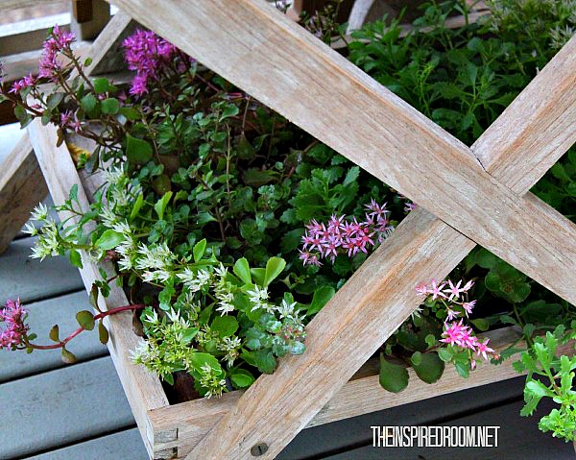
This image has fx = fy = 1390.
> distance from the plant stem at x=83, y=328 to the round green leaf at x=393, y=375 in m? A rough figure will do. Digits only.
0.3
> is the round green leaf at x=393, y=375 thinner than 0.014 meters across
True or false?
False.
